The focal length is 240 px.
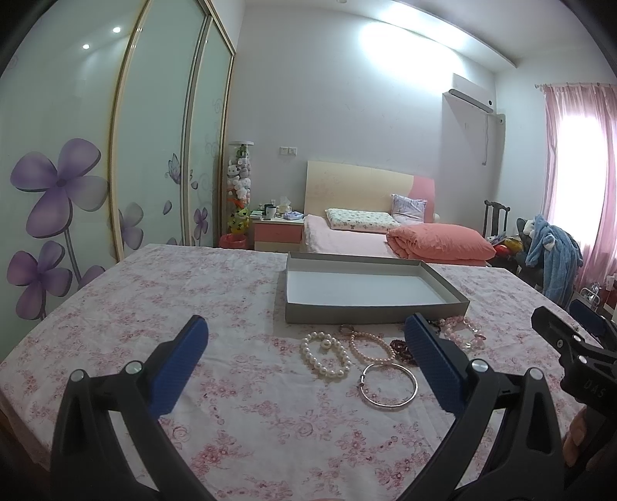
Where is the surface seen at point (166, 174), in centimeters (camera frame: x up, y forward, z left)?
(47.2, 121.0, 86.7)

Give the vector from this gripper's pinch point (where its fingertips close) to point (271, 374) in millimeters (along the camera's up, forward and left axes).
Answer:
(-102, 106, 40)

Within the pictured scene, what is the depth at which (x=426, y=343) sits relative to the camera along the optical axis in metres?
0.085

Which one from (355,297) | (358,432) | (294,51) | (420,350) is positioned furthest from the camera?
(294,51)

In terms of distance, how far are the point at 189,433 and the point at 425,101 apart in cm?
313.1

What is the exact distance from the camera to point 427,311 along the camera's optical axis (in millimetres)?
340

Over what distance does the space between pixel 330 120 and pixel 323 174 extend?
0.597 meters

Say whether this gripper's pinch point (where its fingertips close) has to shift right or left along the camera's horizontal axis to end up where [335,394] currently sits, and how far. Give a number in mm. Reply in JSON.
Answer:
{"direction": "right", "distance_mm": 30}

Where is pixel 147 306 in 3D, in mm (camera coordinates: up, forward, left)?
(-90, 311, 258)

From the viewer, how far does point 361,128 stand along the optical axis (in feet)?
7.270

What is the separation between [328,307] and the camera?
1.067ft

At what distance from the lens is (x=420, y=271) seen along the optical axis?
0.529 m

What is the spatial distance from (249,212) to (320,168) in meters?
0.831

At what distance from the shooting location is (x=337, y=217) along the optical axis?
6.838 ft

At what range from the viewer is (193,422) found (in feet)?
0.517

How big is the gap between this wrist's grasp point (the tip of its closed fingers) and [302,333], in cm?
19.8

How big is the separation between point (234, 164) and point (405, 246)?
1670 mm

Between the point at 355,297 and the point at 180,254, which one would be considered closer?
the point at 355,297

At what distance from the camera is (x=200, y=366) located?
228 millimetres

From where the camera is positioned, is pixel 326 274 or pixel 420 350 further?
pixel 326 274

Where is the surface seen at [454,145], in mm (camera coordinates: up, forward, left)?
(1314, 2301, -1815)

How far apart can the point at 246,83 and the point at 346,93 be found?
1062mm

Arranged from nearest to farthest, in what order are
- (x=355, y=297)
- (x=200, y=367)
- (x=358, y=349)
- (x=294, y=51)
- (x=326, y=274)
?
(x=200, y=367)
(x=358, y=349)
(x=355, y=297)
(x=326, y=274)
(x=294, y=51)

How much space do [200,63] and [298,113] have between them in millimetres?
1182

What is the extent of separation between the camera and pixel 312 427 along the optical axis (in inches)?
6.90

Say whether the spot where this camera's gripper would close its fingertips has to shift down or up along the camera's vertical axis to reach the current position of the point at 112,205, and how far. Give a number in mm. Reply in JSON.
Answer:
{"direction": "up", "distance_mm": 218}

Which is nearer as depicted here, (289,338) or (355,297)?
(289,338)
